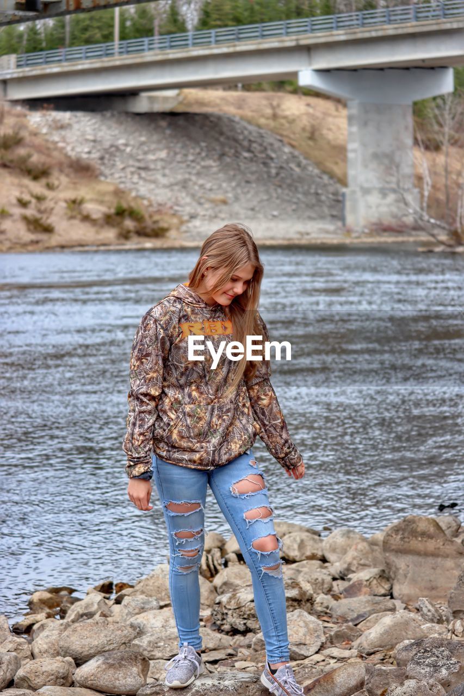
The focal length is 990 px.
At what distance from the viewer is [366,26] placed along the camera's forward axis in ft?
149

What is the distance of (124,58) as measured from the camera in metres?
54.6

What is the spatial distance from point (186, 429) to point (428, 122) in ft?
220

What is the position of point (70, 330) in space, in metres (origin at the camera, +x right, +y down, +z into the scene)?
(-2.78, -0.30, 17.12)

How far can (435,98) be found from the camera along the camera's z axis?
73.2 m

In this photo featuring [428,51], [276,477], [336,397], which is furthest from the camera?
[428,51]

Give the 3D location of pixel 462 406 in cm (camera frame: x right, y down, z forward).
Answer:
(251, 64, 1081)

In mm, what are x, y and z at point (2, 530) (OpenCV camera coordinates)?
(-1578, 1258, 6816)

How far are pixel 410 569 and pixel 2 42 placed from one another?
65.5m

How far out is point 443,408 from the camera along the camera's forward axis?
10.7 meters

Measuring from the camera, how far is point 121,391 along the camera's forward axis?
11891mm

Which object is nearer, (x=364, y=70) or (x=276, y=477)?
(x=276, y=477)

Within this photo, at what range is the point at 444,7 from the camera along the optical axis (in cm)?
4325

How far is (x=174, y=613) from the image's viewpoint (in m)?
3.81

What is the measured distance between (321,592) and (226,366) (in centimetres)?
216

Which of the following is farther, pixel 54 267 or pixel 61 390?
pixel 54 267

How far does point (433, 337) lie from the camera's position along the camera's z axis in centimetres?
1593

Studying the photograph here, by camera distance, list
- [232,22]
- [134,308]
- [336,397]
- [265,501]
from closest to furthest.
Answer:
[265,501], [336,397], [134,308], [232,22]

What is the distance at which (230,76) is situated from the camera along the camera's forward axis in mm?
50281

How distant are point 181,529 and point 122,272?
26255 millimetres

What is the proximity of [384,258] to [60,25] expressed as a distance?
46.0 metres

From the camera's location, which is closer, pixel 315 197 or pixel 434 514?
pixel 434 514

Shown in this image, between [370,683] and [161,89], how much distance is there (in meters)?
56.4
